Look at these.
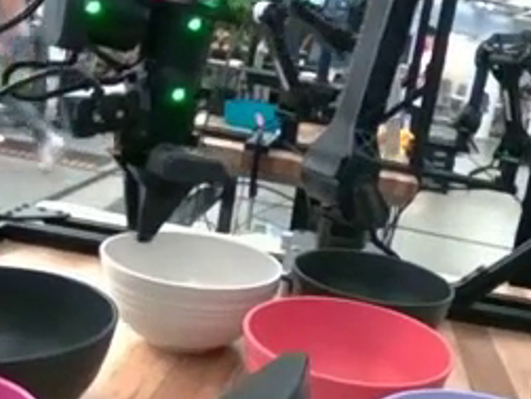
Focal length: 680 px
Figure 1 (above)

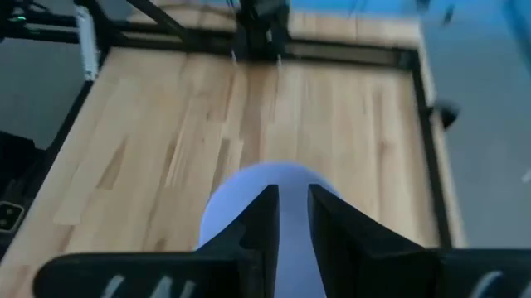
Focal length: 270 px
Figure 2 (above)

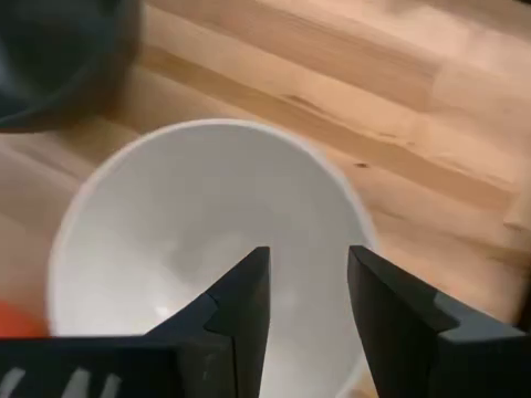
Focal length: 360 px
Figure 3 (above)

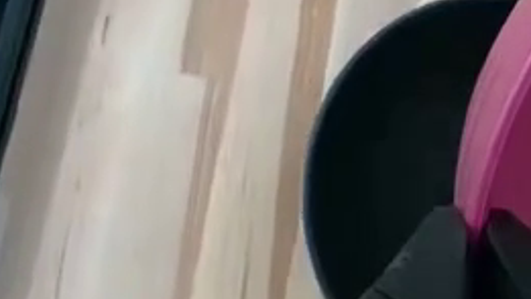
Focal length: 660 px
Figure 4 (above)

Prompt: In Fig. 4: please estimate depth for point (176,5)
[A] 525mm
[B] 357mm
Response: [B]

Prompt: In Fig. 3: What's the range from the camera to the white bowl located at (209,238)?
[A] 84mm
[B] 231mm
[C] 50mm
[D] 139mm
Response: [B]

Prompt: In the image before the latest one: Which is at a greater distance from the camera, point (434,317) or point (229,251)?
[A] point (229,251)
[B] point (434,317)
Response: [A]

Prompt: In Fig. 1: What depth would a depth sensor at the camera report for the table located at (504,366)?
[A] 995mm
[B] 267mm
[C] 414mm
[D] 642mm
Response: [D]

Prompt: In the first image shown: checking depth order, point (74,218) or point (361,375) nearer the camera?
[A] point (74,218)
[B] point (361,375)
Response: [B]

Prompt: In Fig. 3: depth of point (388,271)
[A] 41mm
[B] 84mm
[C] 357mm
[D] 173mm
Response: [B]

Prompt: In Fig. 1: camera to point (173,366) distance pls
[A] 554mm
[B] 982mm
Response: [A]

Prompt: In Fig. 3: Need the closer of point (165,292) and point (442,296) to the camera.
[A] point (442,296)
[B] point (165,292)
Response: [A]

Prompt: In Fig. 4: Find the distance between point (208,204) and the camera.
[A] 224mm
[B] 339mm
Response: [B]

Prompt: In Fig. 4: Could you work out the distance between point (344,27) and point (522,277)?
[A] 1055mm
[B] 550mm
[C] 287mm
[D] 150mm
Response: [C]

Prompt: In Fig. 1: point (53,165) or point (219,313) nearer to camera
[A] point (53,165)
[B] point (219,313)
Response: [B]

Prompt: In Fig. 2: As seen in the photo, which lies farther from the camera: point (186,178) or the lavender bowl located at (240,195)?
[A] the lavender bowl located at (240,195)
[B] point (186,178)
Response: [B]

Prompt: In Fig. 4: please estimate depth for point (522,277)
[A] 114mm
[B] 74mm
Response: [B]

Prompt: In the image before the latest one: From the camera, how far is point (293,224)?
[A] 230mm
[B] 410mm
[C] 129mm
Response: [A]

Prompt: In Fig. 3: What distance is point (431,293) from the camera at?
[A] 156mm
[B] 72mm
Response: [B]

